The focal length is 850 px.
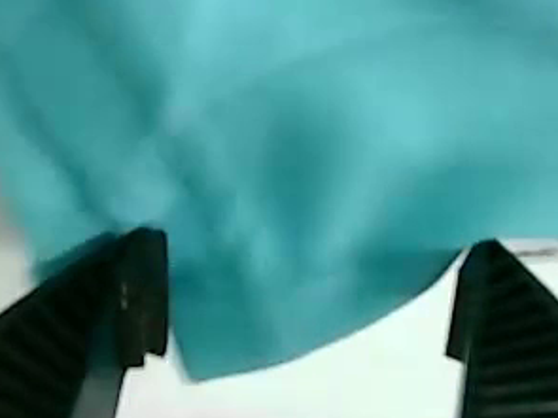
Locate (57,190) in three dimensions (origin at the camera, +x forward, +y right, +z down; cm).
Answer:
(12.0, -3.1, -0.3)

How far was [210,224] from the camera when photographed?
0.13 meters

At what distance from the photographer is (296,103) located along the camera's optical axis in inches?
4.90

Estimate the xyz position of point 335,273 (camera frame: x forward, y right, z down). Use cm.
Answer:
(14.4, 0.9, 1.1)

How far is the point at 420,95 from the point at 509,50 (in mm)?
14

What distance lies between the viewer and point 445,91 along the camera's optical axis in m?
0.13

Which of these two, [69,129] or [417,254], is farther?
[417,254]

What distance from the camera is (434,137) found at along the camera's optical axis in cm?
13.4

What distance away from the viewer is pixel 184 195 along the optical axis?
0.13m

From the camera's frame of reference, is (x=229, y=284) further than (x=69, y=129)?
Yes

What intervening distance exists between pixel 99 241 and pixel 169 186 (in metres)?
0.01

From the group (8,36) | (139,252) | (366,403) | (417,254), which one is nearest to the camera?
(8,36)

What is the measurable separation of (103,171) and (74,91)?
0.01 meters

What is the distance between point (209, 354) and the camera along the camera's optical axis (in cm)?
15.3

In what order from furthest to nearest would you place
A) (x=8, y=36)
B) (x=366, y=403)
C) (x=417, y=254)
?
(x=366, y=403) > (x=417, y=254) > (x=8, y=36)

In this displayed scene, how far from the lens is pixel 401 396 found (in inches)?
7.21

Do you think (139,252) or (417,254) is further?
(417,254)

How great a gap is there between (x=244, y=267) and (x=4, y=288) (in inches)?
1.50

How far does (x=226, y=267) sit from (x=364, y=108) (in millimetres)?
35

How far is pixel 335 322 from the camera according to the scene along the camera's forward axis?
5.99 inches

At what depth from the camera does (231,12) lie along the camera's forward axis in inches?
4.39

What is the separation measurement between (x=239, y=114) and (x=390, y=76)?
0.076ft

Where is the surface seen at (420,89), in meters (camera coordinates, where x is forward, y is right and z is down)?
(0.129, 0.021, -0.018)
